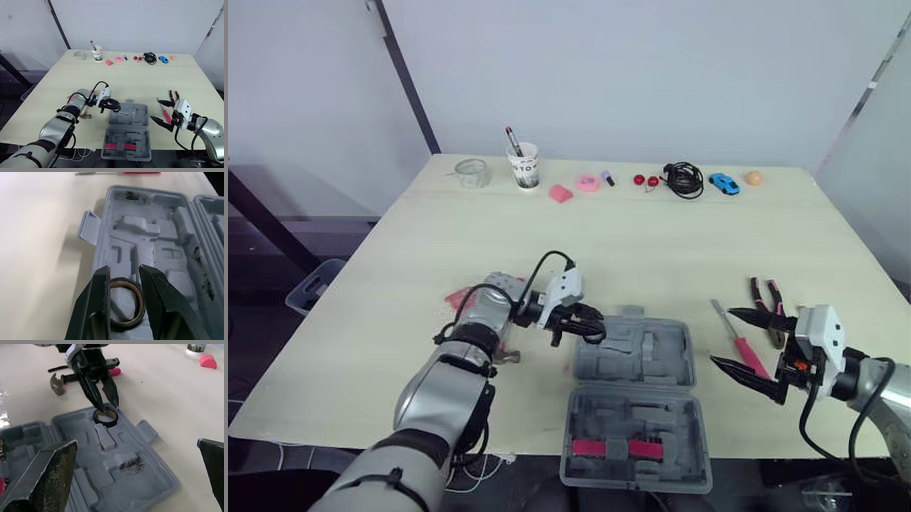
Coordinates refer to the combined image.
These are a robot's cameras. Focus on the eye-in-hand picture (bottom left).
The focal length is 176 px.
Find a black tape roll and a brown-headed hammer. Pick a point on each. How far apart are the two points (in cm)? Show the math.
Black tape roll: pixel (105, 422), depth ≈ 29.0 cm
Brown-headed hammer: pixel (56, 384), depth ≈ 38.3 cm
Gap across the image ≈ 14.7 cm
Depth gap = 38.3 − 29.0 = 9.3 cm
Distance = √(gap across the image² + depth gap²) = √(14.7² + 9.3²) = 17.4 cm
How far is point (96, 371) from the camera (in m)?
0.290
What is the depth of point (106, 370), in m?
0.301
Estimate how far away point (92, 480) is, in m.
0.227
